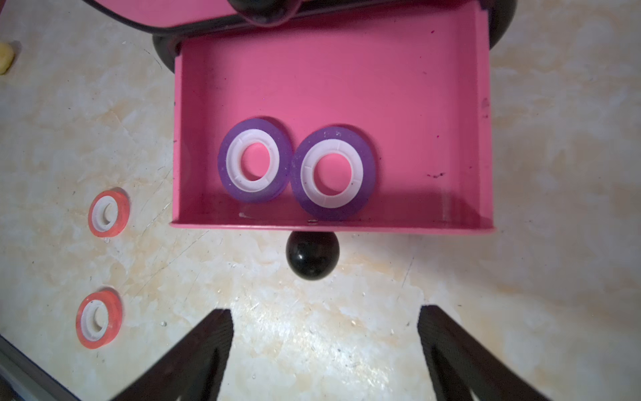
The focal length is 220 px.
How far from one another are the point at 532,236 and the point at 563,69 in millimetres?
137

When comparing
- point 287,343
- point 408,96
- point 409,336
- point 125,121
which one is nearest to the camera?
point 408,96

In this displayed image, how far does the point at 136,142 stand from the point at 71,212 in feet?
0.402

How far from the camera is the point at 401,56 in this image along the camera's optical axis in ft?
0.445

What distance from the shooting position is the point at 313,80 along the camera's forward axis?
0.147 meters

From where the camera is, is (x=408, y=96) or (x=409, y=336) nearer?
(x=408, y=96)

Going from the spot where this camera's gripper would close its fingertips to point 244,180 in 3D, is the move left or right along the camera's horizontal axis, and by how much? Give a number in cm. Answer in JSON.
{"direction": "left", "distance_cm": 5.3}

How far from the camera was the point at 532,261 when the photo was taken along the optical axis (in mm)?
176

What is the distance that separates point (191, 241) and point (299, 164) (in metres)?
0.174

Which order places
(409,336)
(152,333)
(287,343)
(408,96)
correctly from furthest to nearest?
1. (152,333)
2. (287,343)
3. (409,336)
4. (408,96)

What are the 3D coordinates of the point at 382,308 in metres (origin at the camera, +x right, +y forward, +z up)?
(0.052, 0.194, -0.089)

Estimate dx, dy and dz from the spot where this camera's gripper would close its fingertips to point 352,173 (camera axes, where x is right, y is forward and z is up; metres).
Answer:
(0.018, 0.046, 0.065)

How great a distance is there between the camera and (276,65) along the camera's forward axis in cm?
15.1

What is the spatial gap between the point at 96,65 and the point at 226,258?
1.120 ft

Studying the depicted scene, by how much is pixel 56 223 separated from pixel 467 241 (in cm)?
48.0

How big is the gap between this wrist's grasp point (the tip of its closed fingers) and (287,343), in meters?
0.138

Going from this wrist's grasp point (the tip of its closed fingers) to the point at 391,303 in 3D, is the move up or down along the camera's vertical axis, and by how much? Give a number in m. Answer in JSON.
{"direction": "down", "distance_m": 0.034}

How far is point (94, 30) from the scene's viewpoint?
339mm

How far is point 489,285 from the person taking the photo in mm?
180

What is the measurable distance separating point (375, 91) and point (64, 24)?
0.533 m

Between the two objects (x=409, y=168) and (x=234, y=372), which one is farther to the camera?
(x=234, y=372)

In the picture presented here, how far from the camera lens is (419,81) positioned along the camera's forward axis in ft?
0.439

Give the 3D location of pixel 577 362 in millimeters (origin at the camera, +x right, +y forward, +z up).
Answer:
(184, 161, -111)

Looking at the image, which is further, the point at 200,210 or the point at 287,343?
the point at 287,343

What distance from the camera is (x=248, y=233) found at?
232 millimetres

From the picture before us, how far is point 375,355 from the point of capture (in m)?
0.190

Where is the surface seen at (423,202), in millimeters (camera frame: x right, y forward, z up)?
(61, 135, -3)
